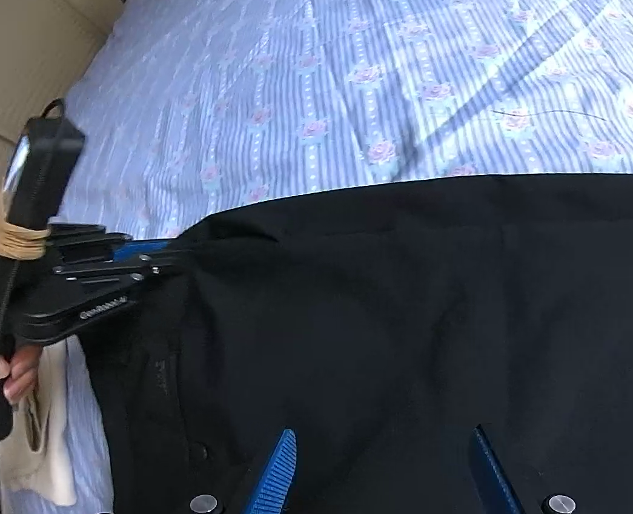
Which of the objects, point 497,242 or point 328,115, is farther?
point 328,115

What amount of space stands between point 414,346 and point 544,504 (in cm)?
13.0

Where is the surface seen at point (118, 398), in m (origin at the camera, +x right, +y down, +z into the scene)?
(-0.183, 0.114, 0.282)

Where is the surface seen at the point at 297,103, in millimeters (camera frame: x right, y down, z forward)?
(-21, -132, 300)

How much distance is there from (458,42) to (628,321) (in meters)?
0.246

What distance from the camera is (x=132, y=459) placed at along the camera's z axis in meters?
0.258

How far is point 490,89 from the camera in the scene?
228 millimetres

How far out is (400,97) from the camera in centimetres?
25.7

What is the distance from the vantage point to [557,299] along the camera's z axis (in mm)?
163

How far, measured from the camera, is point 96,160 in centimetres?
48.3

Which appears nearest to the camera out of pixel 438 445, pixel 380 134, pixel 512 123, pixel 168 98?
pixel 438 445

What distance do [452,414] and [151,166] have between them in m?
0.377

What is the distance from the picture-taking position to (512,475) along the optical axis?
0.070 metres

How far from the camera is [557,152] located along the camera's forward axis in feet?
0.627

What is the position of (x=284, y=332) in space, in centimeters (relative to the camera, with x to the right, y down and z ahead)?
(-2.0, 4.5, 22.4)

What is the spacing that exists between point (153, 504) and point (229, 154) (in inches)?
11.82

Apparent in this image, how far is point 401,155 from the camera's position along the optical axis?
0.771 feet

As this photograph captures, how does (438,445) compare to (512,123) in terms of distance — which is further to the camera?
(512,123)

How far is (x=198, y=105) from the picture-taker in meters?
0.378

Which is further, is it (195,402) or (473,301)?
(195,402)

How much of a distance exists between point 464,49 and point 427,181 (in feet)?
0.449

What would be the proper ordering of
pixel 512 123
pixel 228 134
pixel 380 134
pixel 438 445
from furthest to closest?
pixel 228 134 > pixel 380 134 > pixel 512 123 > pixel 438 445

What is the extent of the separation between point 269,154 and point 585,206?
0.228 meters
